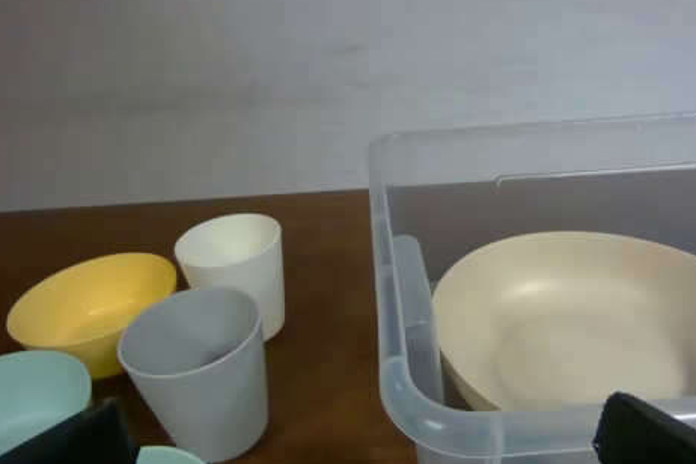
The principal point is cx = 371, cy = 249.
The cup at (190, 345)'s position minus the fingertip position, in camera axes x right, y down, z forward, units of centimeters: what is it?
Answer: (-11.0, 2.5, 20.4)
